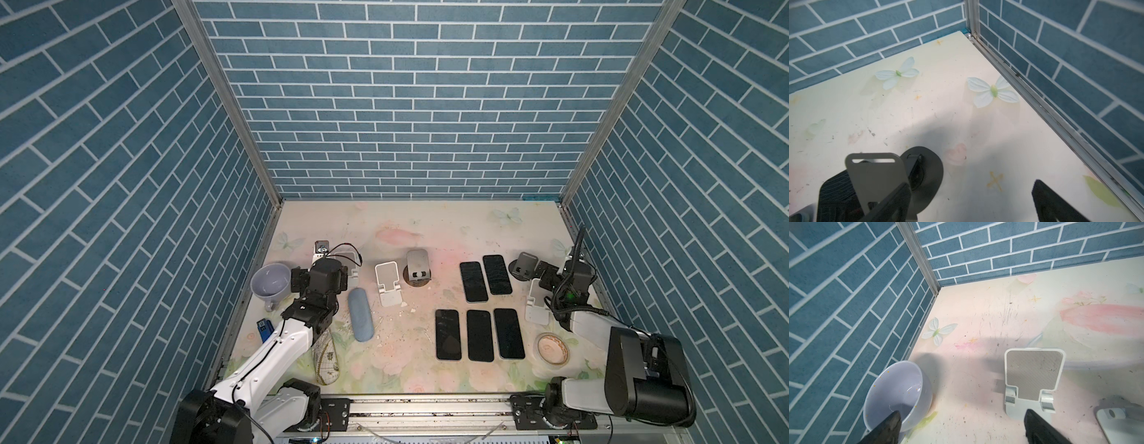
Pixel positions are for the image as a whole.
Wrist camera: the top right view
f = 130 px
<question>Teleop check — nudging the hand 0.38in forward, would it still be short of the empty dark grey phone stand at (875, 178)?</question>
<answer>Yes</answer>
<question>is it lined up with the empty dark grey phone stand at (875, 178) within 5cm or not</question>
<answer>No</answer>
